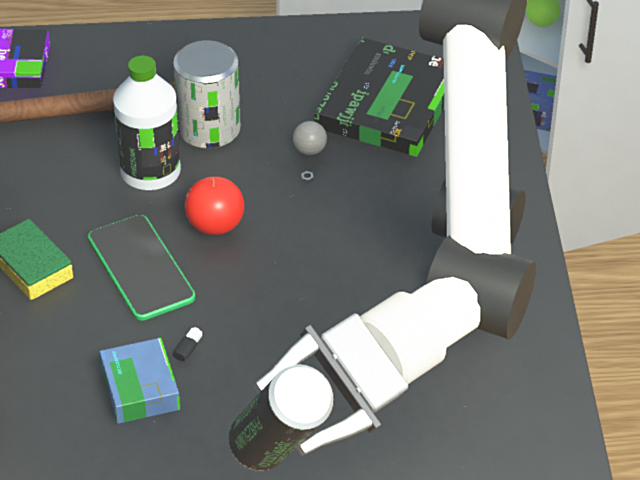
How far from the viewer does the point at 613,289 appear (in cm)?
340.5

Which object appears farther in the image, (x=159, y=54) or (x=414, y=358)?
(x=159, y=54)

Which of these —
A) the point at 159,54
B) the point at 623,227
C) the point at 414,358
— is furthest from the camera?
the point at 623,227

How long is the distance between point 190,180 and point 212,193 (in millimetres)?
107

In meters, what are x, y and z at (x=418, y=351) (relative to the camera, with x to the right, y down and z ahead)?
(0.082, 0.093, 1.604)

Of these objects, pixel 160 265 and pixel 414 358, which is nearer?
pixel 414 358

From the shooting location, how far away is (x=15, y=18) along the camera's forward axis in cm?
393.5

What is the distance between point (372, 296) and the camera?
6.912 feet

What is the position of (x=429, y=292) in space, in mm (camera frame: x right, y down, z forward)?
(93, 45, 1637)

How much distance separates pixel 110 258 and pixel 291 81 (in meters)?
0.37

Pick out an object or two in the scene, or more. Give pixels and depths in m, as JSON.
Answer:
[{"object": "ball", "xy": [309, 138], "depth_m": 2.238}, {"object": "box", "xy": [385, 97], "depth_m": 2.300}]

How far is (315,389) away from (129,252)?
26.04 inches

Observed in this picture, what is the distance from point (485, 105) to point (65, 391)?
0.59 metres

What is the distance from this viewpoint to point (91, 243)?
7.069 feet

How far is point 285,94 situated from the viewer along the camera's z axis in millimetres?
2343

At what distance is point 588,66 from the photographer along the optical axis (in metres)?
3.16

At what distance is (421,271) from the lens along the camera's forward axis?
2.13m

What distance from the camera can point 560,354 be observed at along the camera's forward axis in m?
2.05
